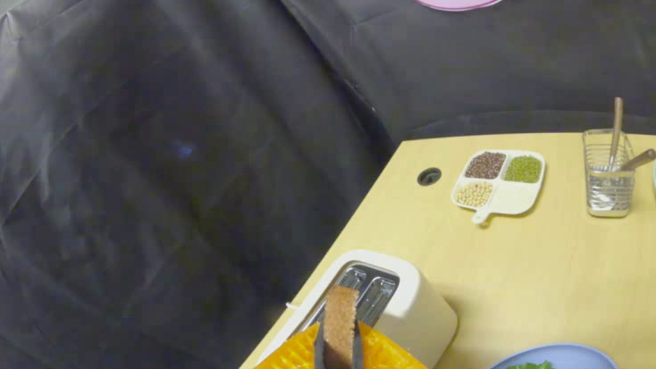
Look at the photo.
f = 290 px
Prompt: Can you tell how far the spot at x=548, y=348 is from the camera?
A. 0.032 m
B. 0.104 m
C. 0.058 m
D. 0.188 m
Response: D

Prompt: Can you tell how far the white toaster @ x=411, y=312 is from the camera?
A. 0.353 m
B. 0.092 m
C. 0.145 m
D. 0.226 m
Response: D

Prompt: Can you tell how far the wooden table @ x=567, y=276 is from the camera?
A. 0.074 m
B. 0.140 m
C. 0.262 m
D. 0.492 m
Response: C

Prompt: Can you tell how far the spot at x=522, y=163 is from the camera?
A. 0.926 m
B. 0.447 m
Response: B

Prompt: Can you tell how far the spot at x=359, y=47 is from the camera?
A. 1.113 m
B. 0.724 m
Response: B

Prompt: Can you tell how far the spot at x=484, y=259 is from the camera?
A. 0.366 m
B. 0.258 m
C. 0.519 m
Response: A

